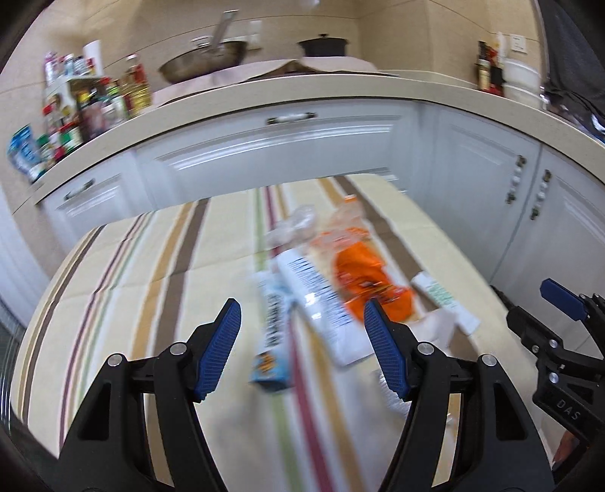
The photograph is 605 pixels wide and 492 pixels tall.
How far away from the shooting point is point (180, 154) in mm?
470

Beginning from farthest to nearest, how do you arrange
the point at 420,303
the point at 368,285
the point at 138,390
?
the point at 420,303 > the point at 368,285 > the point at 138,390

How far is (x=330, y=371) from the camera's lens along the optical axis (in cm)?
17.5

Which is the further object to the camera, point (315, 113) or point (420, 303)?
point (315, 113)

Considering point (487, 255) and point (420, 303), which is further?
point (487, 255)

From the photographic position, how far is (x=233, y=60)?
0.535 metres

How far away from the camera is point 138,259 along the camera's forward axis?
0.317m

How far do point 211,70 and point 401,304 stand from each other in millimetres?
752

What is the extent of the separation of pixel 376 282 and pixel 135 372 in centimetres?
18.0

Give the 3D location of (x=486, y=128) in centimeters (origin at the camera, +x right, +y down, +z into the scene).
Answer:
(43.7, -27.7, 38.0)

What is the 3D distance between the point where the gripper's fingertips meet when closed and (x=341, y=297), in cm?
10.4

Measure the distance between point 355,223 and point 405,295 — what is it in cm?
11.8

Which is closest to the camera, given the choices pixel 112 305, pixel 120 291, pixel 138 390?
pixel 138 390

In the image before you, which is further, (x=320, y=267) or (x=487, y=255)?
(x=487, y=255)

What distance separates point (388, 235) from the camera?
30.4cm

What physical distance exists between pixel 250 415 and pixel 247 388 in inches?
0.99

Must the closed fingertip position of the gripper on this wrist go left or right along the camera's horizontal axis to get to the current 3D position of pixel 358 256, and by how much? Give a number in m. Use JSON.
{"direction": "right", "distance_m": 0.044}

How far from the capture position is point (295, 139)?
0.537 m

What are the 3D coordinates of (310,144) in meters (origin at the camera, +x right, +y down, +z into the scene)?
(0.017, -0.254, 0.557)

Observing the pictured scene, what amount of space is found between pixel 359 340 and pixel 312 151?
0.502m

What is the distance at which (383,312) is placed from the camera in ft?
0.326

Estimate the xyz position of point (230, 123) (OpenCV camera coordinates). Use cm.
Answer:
(-16.7, -27.4, 46.3)

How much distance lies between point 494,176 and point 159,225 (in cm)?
75.8

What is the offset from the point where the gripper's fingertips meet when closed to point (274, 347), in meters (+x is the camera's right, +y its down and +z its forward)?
(-0.021, 0.042, 0.031)

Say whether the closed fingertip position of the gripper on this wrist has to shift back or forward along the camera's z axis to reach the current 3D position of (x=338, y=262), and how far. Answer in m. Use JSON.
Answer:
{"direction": "forward", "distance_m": 0.068}

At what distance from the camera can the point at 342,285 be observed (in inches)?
8.21

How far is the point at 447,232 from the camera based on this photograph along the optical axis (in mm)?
646
